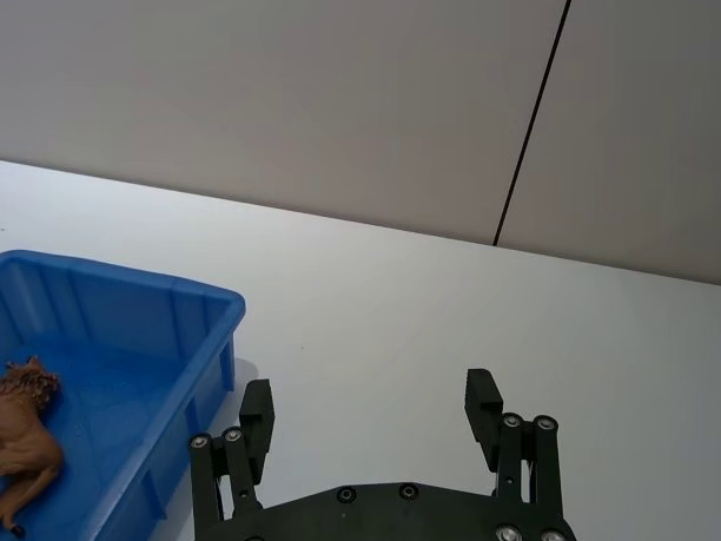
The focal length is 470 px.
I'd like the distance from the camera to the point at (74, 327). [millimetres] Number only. 340
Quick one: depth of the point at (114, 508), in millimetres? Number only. 192
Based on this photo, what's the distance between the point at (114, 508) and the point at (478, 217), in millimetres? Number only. 427
